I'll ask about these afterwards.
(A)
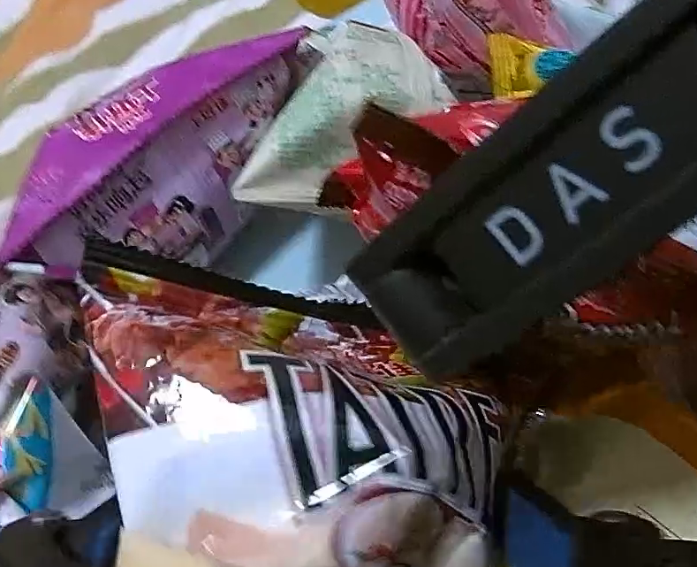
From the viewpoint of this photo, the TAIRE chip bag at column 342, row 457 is 10.5 cm away.
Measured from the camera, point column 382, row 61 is 23.2 cm away.
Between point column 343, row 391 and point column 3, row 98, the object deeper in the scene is point column 3, row 98.
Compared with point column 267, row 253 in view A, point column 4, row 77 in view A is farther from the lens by 52.2 cm.
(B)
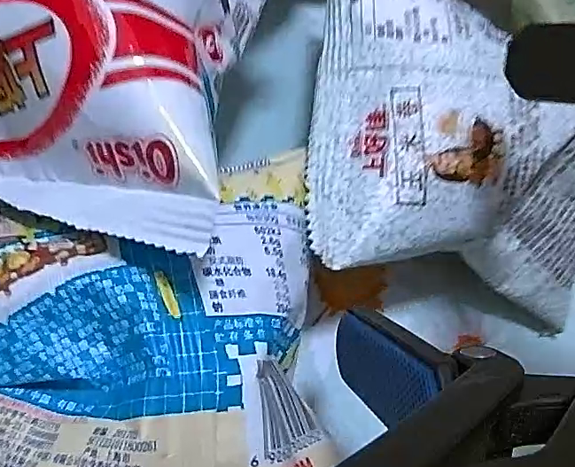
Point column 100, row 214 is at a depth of 13.0 cm.
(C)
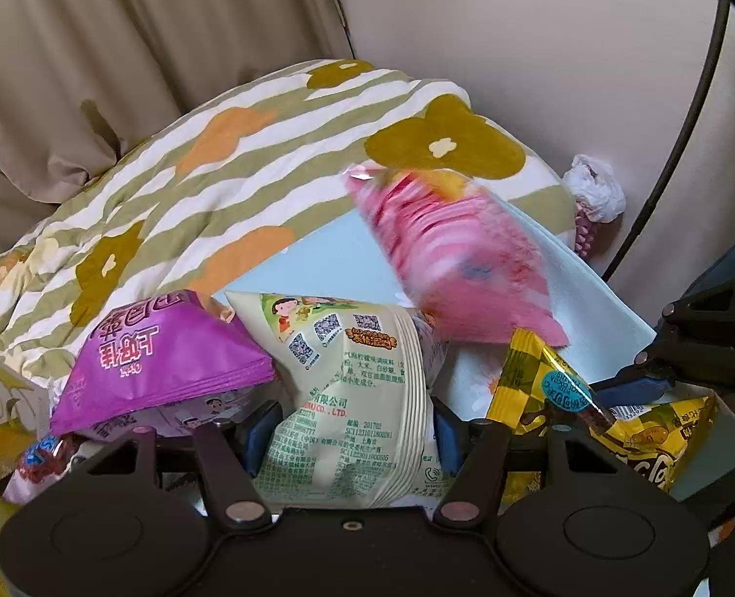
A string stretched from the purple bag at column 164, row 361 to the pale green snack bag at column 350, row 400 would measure 8.1 cm.
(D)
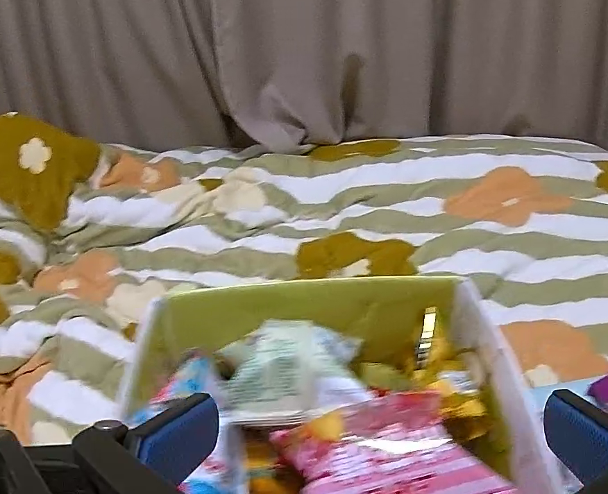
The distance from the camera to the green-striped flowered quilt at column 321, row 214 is 109.2 cm.
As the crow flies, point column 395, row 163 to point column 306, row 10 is 46.4 cm.
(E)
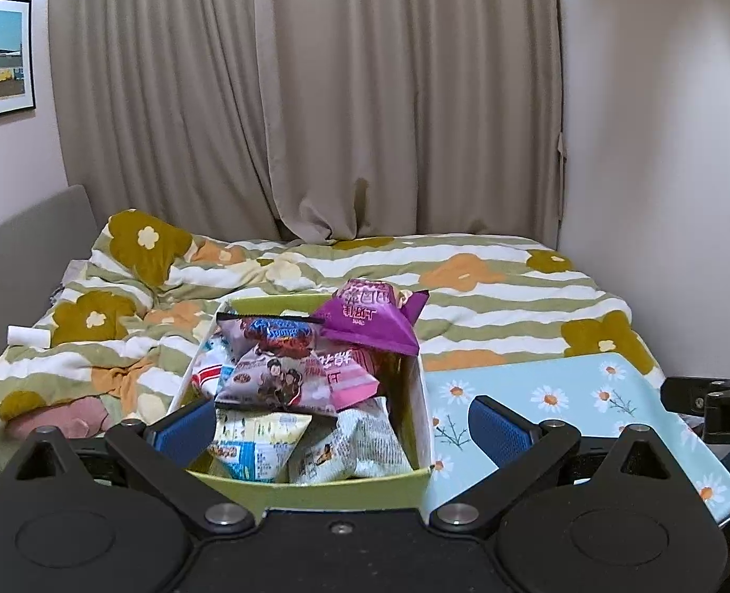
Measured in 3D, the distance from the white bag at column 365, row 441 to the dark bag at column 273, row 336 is 12.7 cm.
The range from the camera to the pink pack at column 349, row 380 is 37.8 cm.
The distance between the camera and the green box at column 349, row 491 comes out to 28.5 cm.
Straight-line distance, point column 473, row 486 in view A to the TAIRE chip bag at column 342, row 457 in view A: 2.7 cm.
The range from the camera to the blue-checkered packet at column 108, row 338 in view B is 13.5 cm.
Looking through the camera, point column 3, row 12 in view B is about 12.9 cm away.
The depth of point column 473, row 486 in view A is 11.4 cm.
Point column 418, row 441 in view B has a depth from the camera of 8.0 cm.
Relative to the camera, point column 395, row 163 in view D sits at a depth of 117.7 cm.
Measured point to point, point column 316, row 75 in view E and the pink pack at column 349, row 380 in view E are 129.0 cm apart.
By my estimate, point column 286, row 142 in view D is 131.1 cm from the camera.
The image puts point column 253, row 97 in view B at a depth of 23.9 cm.
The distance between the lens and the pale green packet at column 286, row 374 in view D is 32.5 cm.
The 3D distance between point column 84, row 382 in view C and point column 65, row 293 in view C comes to 72.3 cm.
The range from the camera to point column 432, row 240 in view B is 17.8 cm.
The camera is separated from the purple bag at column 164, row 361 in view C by 13.2 cm.
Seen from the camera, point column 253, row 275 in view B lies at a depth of 14.8 cm.
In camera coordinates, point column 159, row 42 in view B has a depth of 13.0 cm.
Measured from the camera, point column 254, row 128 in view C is 74.9 cm away.
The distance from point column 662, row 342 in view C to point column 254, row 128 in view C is 84.7 cm.
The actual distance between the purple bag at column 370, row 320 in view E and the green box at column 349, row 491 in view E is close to 18.6 cm.
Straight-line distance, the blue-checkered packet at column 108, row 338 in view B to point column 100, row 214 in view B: 2.7 cm.
